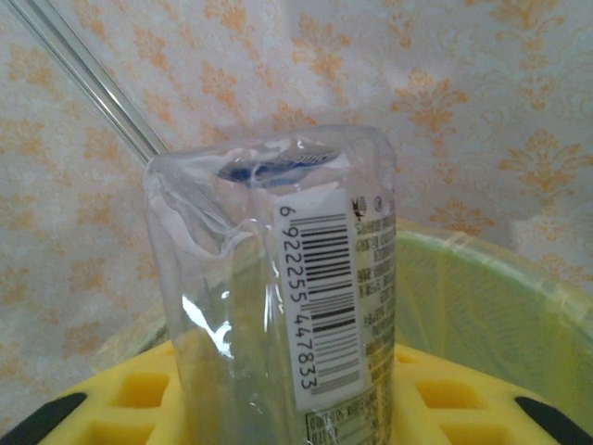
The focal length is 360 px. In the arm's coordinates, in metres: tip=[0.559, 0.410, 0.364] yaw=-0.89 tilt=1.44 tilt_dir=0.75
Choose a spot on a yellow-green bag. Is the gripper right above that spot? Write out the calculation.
Yellow-green bag: pixel (482, 288)
Where the gripper would land: (301, 355)
Error right in the picture ≈ 0.058 m
Error up in the picture ≈ 0.061 m
Picture right, in the arm's axes = (cos(yaw), sin(yaw)) = (cos(-0.89), sin(-0.89)) = (0.629, -0.777)
Picture up, in the arm's axes = (-sin(yaw), cos(yaw)) = (0.777, 0.629)
Move = error right × picture right + error up × picture up = 0.058 × (0.629, -0.777) + 0.061 × (0.777, 0.629) = (0.084, -0.007) m
Goal = tip + move = (0.559, 0.410) + (0.084, -0.007) = (0.643, 0.403) m
Length of the move = √(0.084² + (-0.007)²) = 0.084 m
Lined up (within 0.02 m)? 0.084 ≥ 0.02, so no
